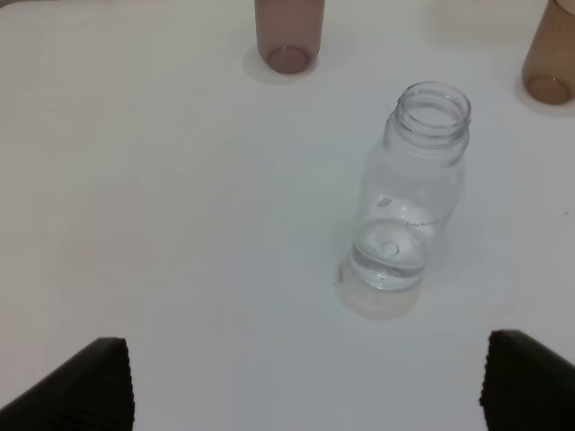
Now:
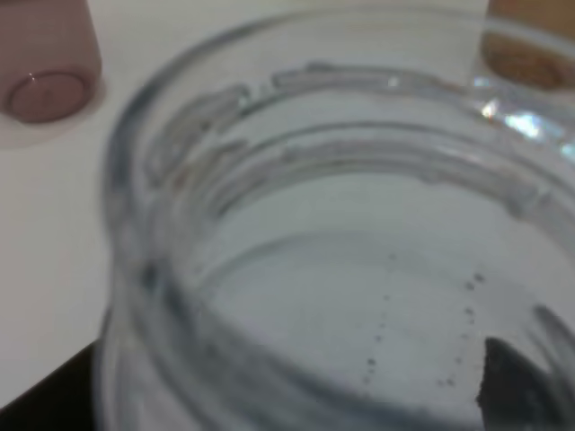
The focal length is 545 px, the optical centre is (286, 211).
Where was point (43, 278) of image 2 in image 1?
[312, 158]
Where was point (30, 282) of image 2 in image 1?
[307, 158]
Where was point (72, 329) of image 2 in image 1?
[324, 177]
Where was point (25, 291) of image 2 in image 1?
[306, 161]
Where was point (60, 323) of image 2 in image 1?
[320, 174]
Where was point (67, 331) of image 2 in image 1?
[323, 177]
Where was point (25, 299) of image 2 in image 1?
[306, 164]
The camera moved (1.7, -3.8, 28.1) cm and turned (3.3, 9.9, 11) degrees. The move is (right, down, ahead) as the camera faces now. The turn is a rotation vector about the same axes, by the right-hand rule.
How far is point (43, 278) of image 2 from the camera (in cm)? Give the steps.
Match in image 1: (312, 158)
Lens distortion: small
With the camera's turn undone = (312, 158) rotated by (-3.3, -9.9, -11) degrees = (210, 194)
Parallax in x = 210 - 43 = 167 px
Pixels from centre = 210 - 286 = -76 px
Depth = (focal length * move right - pixels from centre * move ahead) / parallax = (545 * 1.7 - (-76) * 28.1) / 167 = (926.5 - (-2135.6)) / 167 = 3062.1 / 167 = 18.3 cm
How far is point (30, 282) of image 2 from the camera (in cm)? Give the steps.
Match in image 1: (307, 158)
Lens distortion: small
With the camera's turn undone = (307, 158) rotated by (-3.3, -9.9, -11) degrees = (205, 195)
Parallax in x = 205 - 30 = 175 px
Pixels from centre = 205 - 286 = -81 px
Depth = (focal length * move right - pixels from centre * move ahead) / parallax = (545 * 1.7 - (-81) * 28.1) / 175 = (926.5 - (-2276.1)) / 175 = 3202.6 / 175 = 18.3 cm
